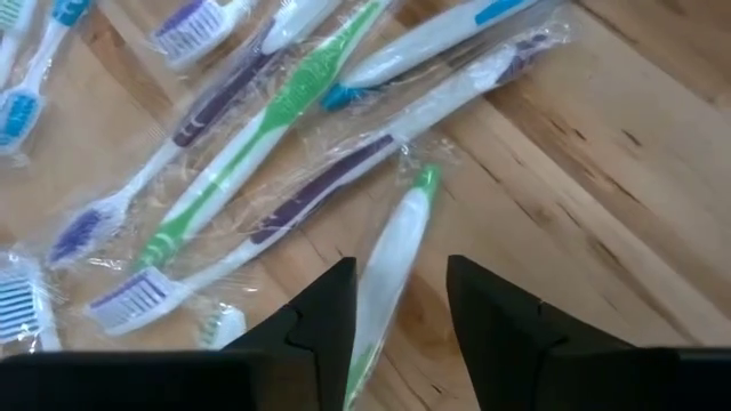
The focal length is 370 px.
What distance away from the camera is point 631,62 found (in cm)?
11.7

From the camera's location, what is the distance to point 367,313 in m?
0.12

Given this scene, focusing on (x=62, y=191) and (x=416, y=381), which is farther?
(x=62, y=191)

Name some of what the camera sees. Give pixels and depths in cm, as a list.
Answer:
- wrapped green-and-white plastic toothbrush (393, 257): 12.2 cm
- wooden tabletop (594, 206): 11.3 cm

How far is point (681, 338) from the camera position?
10.4 cm

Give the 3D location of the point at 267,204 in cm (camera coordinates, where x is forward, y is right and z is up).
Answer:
(13.7, -3.9, 0.0)

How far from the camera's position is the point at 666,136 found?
11.2 centimetres

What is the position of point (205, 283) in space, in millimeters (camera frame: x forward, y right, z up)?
(138, -63, -30)

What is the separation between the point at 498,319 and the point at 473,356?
19 mm

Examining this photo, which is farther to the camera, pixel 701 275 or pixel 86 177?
pixel 86 177

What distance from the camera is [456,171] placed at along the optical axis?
0.408 feet

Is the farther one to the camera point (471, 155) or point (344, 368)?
point (471, 155)

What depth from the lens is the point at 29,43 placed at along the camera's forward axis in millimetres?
176

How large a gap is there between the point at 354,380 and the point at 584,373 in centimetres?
8.5

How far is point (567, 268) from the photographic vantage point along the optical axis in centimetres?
11.3

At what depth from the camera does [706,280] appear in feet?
0.34

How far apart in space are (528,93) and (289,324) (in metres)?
0.11

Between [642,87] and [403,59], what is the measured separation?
3.03 inches
